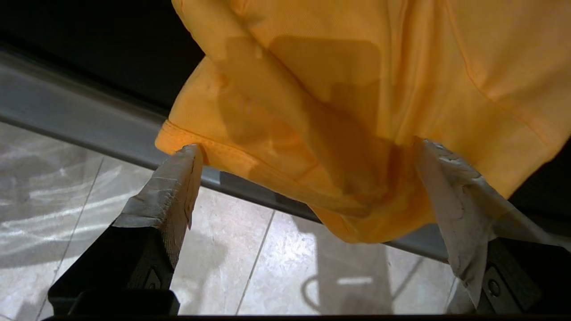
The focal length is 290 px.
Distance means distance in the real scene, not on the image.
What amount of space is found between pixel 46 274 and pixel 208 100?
2.056ft

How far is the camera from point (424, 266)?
50.6 cm

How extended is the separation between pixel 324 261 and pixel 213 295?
209mm

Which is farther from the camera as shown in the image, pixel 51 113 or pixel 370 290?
pixel 370 290

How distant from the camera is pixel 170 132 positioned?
122 mm

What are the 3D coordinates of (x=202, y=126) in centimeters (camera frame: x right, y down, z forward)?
(-3.5, -1.5, 12.0)

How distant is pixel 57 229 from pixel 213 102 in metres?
0.597

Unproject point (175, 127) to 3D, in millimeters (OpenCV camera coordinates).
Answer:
(-47, -15, 121)

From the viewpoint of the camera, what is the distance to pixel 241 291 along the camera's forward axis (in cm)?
50.9

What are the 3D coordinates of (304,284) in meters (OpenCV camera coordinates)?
(0.032, 0.217, 0.507)

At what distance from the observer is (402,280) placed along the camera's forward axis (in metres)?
0.503

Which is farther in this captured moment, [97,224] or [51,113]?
[97,224]

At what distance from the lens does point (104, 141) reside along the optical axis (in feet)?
0.656

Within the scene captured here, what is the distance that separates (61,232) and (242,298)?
36.2 cm

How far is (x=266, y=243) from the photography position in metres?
0.517

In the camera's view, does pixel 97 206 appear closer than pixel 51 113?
No

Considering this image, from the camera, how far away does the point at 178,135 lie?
0.122m

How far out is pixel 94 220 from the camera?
53.2 centimetres

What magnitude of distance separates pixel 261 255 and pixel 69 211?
0.372 metres

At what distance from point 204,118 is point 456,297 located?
569 millimetres

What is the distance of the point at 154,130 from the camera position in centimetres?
19.6
